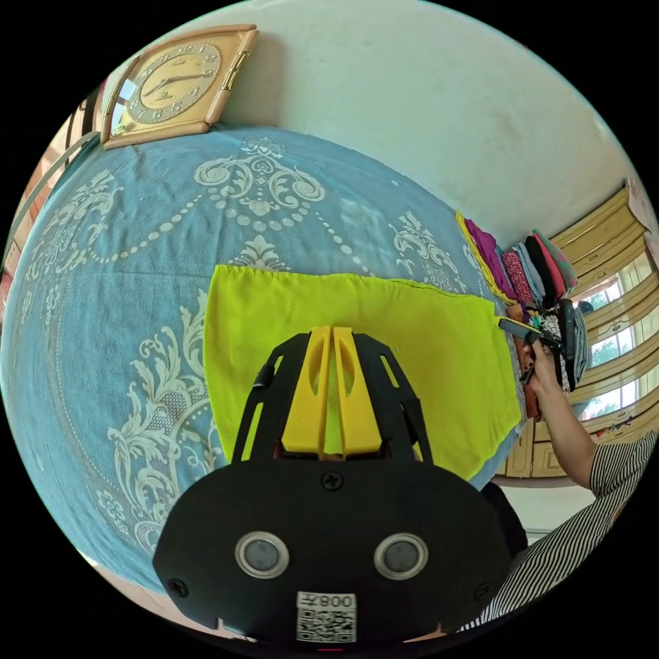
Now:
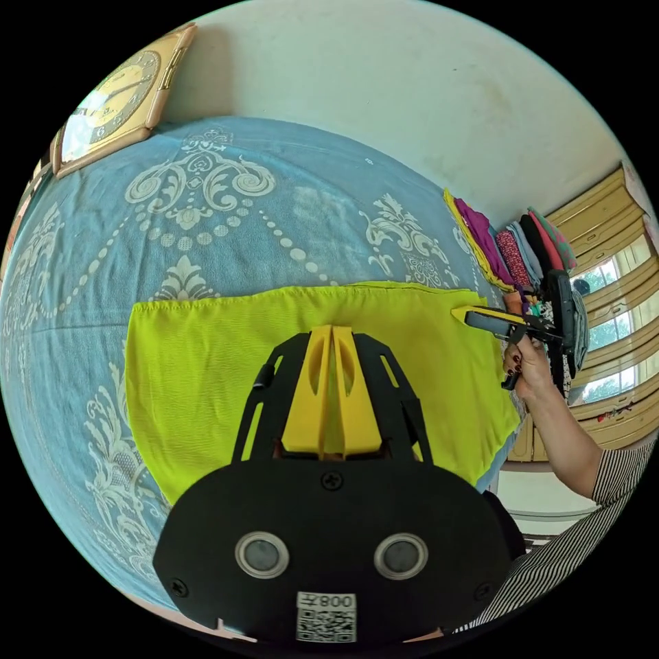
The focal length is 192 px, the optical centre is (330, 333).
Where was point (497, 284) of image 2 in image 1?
[501, 297]
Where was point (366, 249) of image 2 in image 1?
[394, 253]
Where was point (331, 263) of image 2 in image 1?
[370, 260]
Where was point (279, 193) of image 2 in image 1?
[329, 201]
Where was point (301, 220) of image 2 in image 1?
[346, 224]
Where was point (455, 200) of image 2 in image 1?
[465, 220]
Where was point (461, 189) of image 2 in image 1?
[471, 210]
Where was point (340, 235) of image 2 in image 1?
[375, 240]
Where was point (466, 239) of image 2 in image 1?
[474, 255]
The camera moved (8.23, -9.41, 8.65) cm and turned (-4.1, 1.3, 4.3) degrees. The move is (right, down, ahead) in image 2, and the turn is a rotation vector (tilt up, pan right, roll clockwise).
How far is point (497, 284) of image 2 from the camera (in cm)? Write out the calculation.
Match in image 1: (501, 297)
Lens distortion: too large to triangulate
Estimated depth ≈ 87.2 cm
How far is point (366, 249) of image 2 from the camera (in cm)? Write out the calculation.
Match in image 1: (394, 253)
Lens distortion: too large to triangulate
Estimated depth ≈ 46.1 cm
